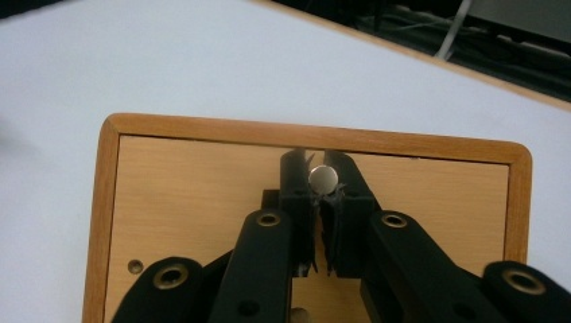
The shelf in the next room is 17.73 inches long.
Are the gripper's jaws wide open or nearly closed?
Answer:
Nearly closed
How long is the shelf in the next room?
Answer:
17.73 inches
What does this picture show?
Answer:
A black gripper holds a small round silver object over a light wooden board with a raised wooden rim, which rests on a white surface.
Is the point at (244, 66) or is the point at (333, 217) the farther one from the camera?
Answer:
The point at (244, 66)
